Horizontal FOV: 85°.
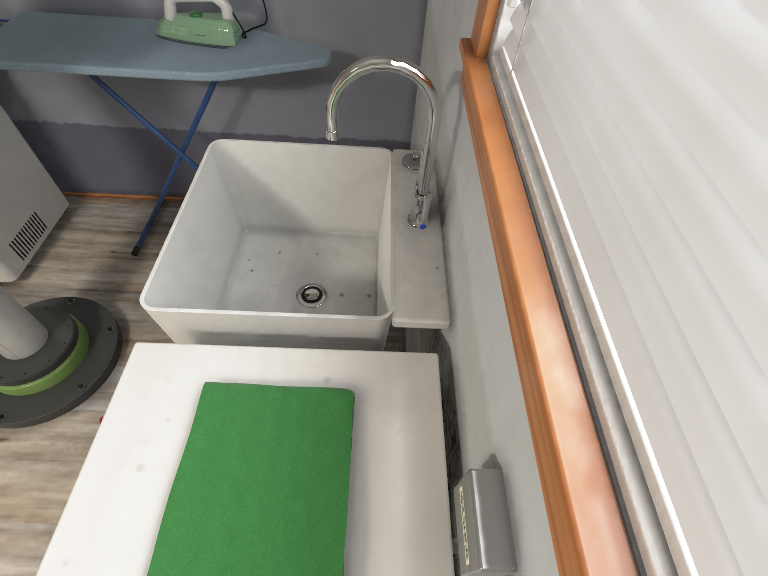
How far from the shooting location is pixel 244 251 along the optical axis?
1.302 meters

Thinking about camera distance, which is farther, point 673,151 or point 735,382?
point 673,151

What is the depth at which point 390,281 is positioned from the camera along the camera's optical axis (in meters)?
0.866

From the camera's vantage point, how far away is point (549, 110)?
433mm

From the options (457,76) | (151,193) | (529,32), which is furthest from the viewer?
(151,193)

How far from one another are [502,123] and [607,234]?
268 mm

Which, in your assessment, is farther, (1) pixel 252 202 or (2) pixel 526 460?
(1) pixel 252 202

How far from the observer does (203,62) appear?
4.403 feet

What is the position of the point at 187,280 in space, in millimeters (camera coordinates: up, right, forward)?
(18, -458, 984)

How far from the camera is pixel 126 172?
2090 mm

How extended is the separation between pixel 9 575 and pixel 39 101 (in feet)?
5.818

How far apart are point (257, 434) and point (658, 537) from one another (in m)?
0.547

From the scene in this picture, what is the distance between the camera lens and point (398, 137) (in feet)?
6.292

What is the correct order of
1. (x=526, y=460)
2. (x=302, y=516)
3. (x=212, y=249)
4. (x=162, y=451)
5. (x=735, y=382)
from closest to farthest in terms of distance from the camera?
(x=735, y=382) → (x=526, y=460) → (x=302, y=516) → (x=162, y=451) → (x=212, y=249)

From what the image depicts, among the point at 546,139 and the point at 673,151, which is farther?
the point at 546,139

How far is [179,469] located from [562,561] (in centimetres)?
53.5

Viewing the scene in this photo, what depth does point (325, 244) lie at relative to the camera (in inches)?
52.69

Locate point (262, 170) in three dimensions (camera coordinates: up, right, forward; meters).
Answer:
(0.333, -0.345, 1.197)

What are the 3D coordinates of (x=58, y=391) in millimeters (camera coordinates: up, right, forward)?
(-372, -1170, 1516)

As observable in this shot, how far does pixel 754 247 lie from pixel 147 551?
2.374ft

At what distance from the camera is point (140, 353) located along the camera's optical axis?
747 mm

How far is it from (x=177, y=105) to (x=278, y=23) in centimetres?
59.2

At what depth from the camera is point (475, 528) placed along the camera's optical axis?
45.0cm
